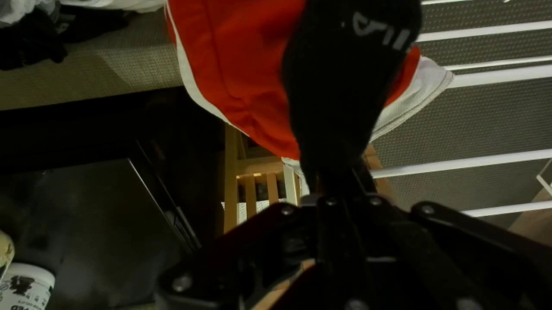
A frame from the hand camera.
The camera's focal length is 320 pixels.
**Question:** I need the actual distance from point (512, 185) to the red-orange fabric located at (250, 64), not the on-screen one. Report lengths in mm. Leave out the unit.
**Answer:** 2573

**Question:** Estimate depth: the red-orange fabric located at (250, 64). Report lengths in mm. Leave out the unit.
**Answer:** 202

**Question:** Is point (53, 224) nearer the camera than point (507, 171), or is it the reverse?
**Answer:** point (53, 224)

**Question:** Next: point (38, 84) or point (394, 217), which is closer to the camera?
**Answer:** point (394, 217)

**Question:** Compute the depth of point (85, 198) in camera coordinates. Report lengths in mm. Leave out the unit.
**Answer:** 613

